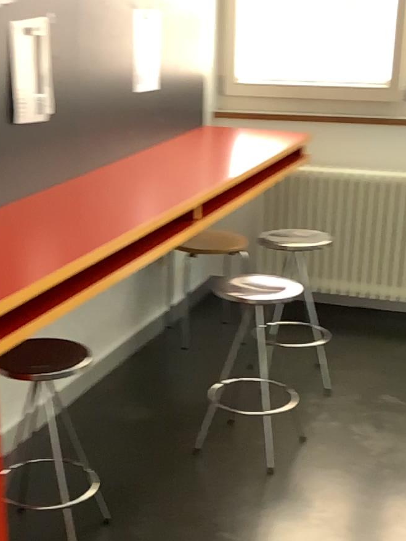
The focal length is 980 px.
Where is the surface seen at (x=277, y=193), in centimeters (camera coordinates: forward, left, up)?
(480, -35, 37)

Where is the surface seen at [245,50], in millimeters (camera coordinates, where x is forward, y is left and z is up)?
(4980, -203, 1080)

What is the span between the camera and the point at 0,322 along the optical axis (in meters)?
2.20

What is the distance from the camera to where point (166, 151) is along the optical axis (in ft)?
12.8

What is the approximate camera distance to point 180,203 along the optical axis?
127 inches

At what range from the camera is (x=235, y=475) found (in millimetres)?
3244

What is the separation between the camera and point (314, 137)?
473 centimetres

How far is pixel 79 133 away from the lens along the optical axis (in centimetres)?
346

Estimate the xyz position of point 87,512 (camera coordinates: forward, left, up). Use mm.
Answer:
(2922, 347, -733)

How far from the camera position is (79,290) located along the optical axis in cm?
250

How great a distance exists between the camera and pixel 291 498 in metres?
3.10

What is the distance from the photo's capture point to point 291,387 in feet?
12.9
